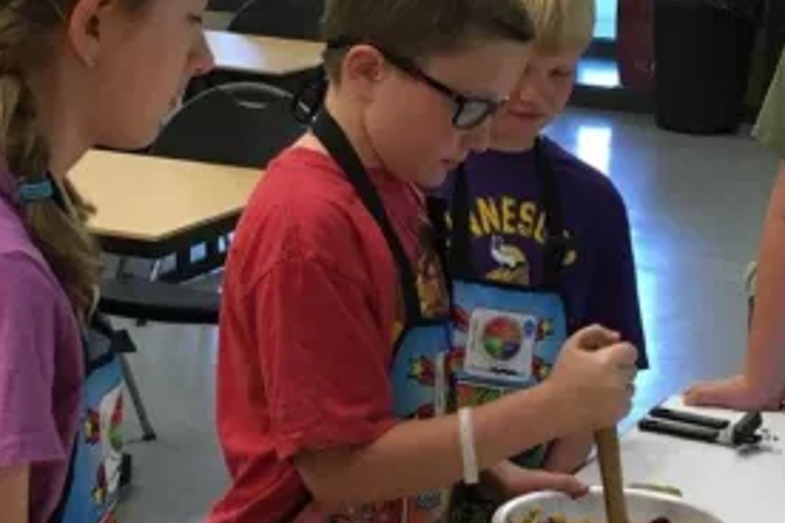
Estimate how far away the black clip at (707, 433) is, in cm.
189.6
